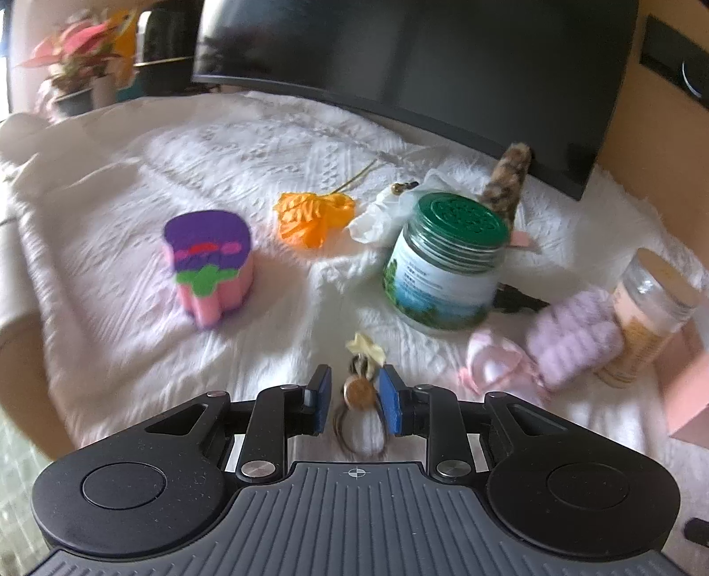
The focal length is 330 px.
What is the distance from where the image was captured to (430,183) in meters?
0.230

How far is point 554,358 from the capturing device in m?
0.193

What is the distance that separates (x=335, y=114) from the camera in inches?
16.77

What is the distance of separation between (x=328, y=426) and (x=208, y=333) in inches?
3.88

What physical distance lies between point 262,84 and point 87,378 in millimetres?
514

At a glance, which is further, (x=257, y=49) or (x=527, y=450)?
(x=257, y=49)

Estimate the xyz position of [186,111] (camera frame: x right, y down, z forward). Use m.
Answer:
(-0.269, -0.285, 0.415)

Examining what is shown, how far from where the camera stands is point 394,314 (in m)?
0.241

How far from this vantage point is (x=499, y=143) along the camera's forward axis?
1.060 feet

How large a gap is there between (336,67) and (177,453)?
485mm

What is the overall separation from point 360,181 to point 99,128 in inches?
17.53

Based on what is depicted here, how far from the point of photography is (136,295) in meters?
0.216

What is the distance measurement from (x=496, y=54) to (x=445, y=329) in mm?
308

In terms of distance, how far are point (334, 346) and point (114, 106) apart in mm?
550

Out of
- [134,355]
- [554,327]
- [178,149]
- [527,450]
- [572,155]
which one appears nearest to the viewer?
[527,450]

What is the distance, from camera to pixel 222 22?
44.6 centimetres

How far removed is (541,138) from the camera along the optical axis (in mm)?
291

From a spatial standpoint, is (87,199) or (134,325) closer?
(134,325)

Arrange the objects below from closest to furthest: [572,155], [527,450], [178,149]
1. [527,450]
2. [572,155]
3. [178,149]

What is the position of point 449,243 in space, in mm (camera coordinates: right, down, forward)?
(55, -30, 196)

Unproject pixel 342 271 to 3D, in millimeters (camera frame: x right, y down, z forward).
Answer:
(-12, -16, 246)

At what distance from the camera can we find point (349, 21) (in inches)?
13.55

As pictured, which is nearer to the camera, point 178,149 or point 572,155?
point 572,155
